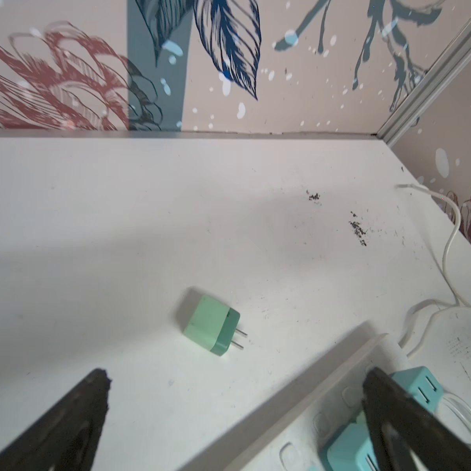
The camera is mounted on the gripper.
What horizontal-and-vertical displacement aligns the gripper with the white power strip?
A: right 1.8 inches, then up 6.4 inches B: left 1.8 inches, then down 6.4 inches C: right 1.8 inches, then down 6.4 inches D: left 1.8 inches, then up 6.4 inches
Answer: C: right 1.8 inches, then down 6.4 inches
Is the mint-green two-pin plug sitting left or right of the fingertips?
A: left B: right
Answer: A: left
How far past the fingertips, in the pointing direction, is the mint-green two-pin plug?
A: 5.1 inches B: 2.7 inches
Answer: A: 5.1 inches
